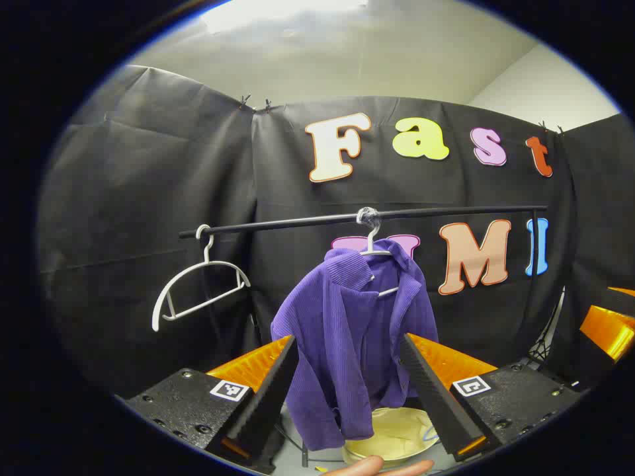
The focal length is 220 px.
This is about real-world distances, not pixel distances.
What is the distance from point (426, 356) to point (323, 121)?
0.92m

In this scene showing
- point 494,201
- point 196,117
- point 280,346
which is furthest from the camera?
point 494,201

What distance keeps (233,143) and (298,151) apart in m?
0.26

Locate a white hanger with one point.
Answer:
[373, 252]

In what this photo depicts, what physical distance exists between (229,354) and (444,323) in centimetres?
78.8

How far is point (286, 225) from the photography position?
377 mm

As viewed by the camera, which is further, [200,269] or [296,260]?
[296,260]

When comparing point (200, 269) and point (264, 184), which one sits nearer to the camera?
point (200, 269)

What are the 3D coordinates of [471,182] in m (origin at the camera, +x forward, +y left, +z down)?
(0.611, -0.563, -0.243)

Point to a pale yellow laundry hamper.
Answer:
(395,437)

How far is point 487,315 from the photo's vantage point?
58.0cm

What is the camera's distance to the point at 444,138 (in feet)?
2.08

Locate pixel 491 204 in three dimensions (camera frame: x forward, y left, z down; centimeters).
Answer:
(59.3, -65.2, -15.3)

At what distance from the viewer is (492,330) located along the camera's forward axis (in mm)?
557

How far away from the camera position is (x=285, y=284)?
0.74 metres

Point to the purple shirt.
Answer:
[353, 337]

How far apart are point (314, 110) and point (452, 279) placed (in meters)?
0.97

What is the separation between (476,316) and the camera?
1.949 feet

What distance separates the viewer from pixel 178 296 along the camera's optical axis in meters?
0.44

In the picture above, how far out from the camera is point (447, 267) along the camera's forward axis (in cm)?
62.3

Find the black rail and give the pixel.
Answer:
(321, 219)
